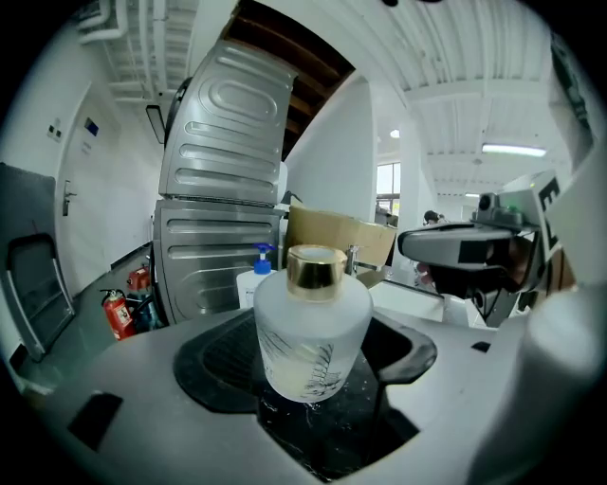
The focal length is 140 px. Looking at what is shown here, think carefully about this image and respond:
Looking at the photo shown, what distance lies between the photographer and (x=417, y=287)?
0.554 meters

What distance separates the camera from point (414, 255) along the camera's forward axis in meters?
0.112

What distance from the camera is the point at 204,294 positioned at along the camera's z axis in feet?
1.551

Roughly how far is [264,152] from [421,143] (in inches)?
118.21

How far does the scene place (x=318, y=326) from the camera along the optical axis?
6.3 cm

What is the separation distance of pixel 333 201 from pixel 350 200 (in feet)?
0.614

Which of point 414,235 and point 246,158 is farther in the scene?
point 246,158

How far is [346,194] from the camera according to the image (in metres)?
1.212

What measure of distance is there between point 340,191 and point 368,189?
280 mm

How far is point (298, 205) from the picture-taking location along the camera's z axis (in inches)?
36.24

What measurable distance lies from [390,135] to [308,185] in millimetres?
4248

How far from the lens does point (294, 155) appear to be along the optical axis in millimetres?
1765

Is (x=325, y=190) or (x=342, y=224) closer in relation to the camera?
(x=342, y=224)

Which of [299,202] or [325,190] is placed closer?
[299,202]

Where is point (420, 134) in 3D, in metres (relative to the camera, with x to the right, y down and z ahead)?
(1.915, -1.805, 1.653)

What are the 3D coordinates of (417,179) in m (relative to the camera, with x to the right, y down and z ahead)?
(1.314, -0.734, 1.349)

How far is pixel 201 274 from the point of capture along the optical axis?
18.16 inches

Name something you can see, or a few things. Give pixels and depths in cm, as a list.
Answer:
- bottle [311, 332]: 6.2 cm
